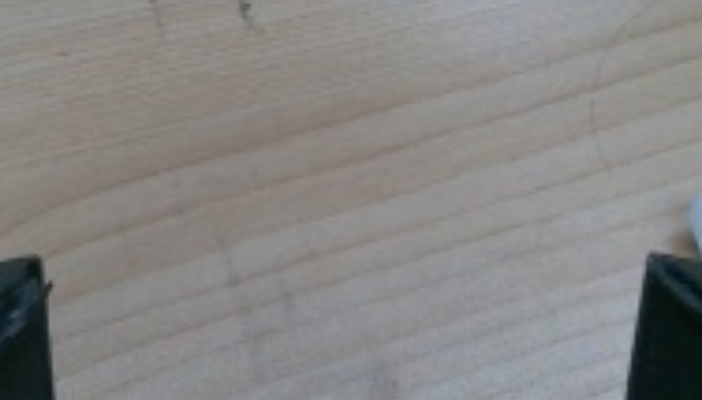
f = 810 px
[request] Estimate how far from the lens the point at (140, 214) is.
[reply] The depth is 16.7cm.
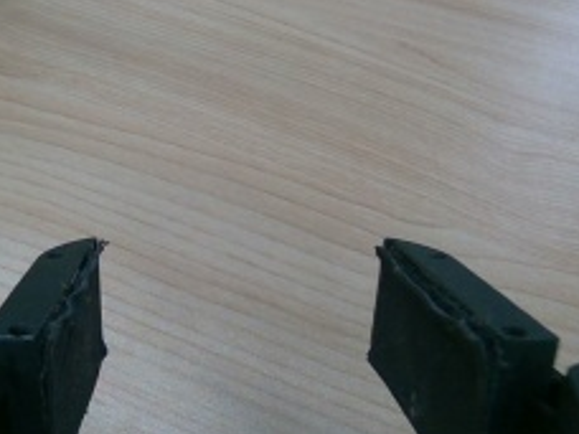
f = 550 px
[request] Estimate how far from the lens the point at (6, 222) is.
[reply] The depth is 15.8cm.
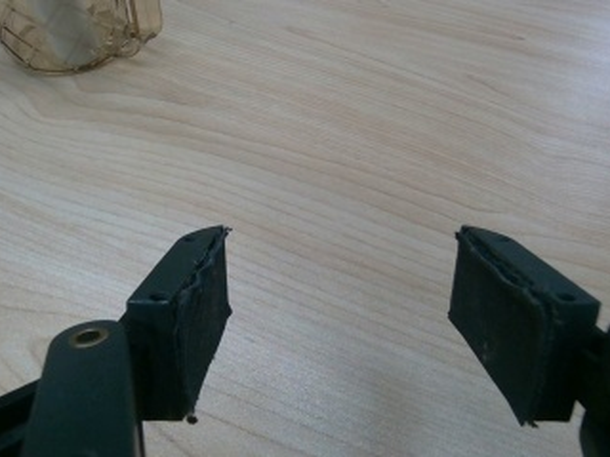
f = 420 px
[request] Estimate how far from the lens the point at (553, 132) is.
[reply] The depth is 21.3cm.
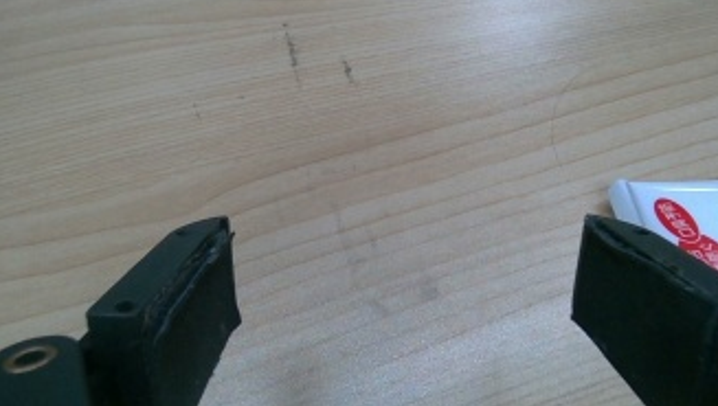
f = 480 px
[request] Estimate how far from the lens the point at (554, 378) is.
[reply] The depth is 13.3cm.
